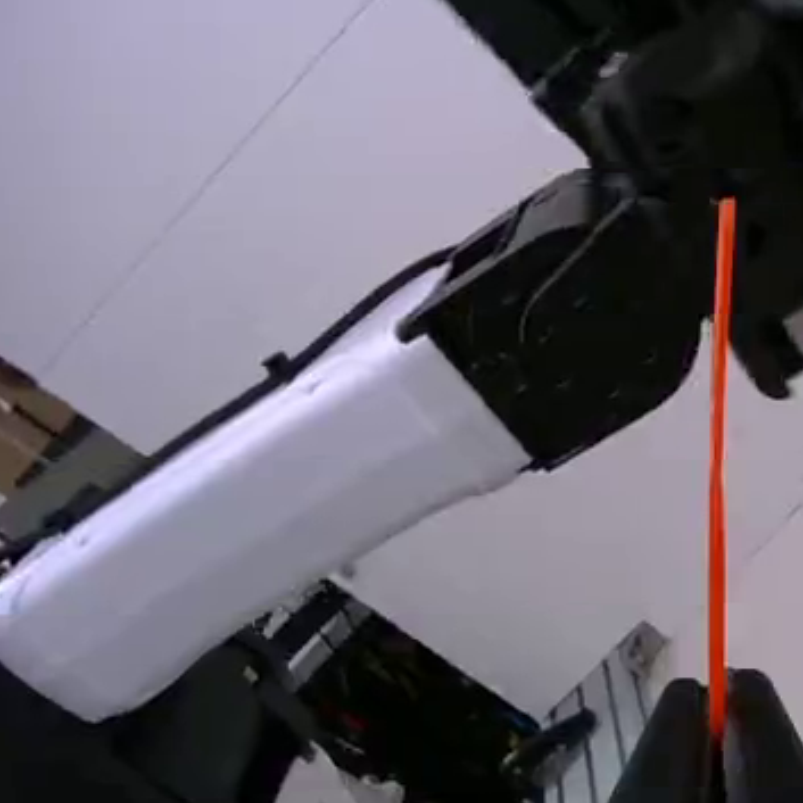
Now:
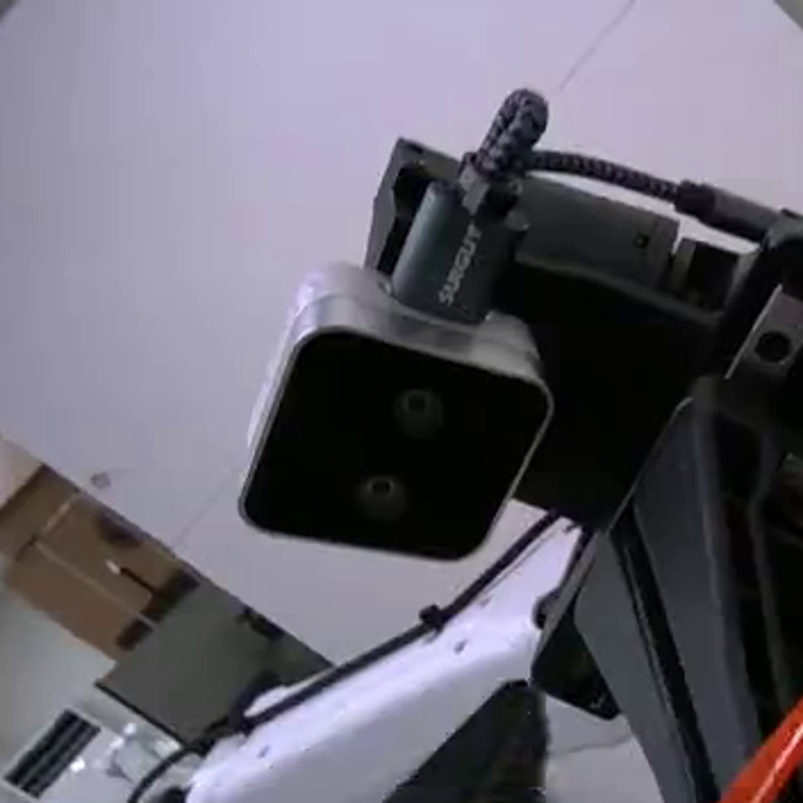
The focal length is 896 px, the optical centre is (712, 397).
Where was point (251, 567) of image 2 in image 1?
[131, 402]
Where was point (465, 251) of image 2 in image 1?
moved
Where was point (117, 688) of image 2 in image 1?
[4, 529]
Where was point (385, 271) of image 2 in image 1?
moved
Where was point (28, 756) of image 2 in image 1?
out of view
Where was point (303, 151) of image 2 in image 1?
out of view
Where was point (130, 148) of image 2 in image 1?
out of view
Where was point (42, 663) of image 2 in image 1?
out of view
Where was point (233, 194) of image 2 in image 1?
out of view
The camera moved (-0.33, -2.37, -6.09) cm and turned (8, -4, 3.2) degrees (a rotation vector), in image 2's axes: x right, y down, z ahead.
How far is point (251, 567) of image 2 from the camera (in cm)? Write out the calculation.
Match in image 1: (131, 402)
Lens distortion: too large to triangulate
Depth ≈ 84.8 cm
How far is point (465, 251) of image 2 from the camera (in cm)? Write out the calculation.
Match in image 1: it moved, so can't triangulate
Depth ≈ 14.1 cm
